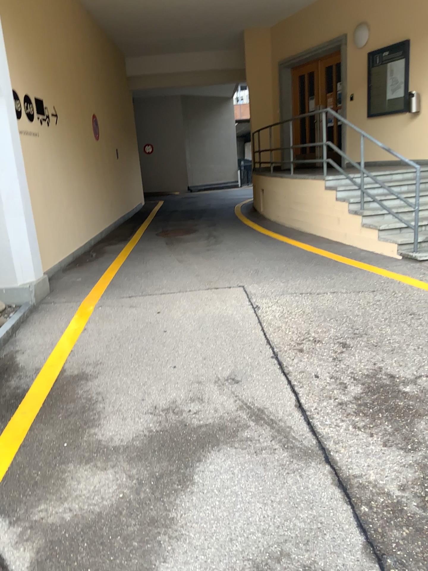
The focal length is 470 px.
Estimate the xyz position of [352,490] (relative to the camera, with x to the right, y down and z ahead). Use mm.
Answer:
(622, 944, 2115)

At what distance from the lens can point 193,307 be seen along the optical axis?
4535mm

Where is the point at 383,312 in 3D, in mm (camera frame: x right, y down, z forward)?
(1471, 285, 4086)

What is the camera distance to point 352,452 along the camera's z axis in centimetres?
236

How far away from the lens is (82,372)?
11.4ft

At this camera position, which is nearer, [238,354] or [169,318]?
[238,354]

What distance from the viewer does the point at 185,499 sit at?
7.10 ft

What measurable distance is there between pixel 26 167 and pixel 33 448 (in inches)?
125

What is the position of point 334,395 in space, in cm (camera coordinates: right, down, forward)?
(74, 71, 289)

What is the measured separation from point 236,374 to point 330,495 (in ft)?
4.11

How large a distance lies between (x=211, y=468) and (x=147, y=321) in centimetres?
213

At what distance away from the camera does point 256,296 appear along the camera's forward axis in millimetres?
4684

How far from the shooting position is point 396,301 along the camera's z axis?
4316mm

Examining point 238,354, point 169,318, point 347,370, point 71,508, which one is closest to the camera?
point 71,508

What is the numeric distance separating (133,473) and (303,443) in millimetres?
880

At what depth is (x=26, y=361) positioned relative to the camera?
12.1ft

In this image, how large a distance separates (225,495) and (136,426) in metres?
0.80

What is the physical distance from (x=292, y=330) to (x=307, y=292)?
92 centimetres

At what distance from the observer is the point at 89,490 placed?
89.9 inches

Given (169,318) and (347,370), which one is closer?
(347,370)

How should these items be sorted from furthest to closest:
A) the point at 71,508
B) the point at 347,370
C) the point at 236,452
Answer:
the point at 347,370
the point at 236,452
the point at 71,508

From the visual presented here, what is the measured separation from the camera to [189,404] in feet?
9.71
